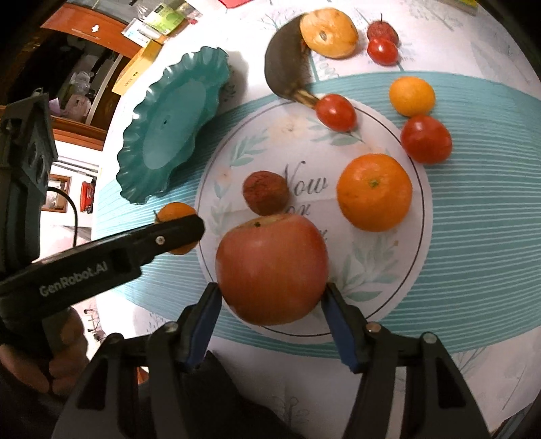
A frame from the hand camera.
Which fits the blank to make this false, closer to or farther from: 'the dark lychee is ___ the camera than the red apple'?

closer to

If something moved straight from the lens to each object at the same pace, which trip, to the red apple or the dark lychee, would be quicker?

the red apple

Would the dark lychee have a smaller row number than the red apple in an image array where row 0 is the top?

yes

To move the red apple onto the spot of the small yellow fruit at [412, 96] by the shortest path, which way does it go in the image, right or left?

right

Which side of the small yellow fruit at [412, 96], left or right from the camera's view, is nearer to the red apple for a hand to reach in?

left

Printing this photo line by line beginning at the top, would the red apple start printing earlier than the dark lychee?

no

